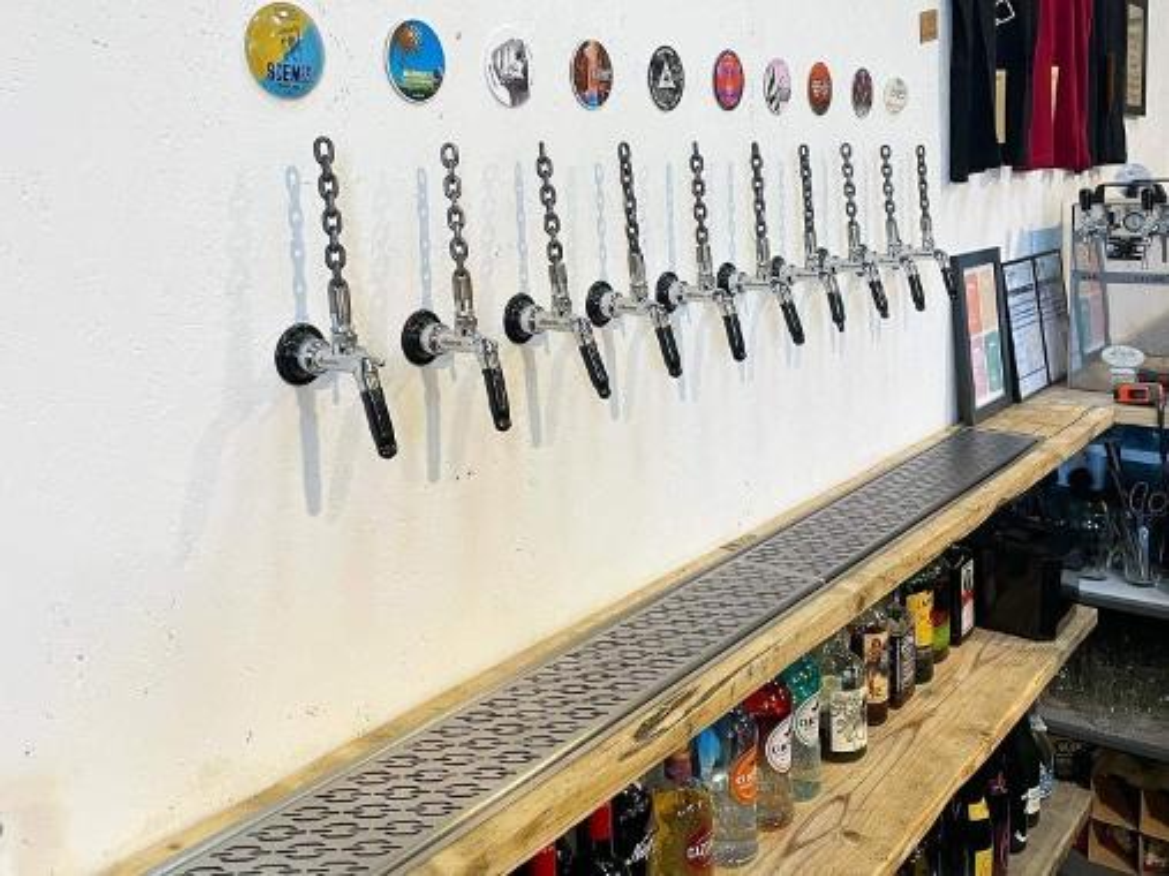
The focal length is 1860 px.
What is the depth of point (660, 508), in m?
2.298
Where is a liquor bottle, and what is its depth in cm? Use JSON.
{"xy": [736, 789], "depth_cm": 216.9}
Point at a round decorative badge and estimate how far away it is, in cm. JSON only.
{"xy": [416, 61], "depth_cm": 186.4}
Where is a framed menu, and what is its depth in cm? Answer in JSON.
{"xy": [981, 337], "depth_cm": 320.7}
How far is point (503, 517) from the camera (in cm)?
203.2
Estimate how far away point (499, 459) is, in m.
2.017
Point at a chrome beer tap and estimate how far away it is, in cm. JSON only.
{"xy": [344, 340], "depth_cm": 174.9}
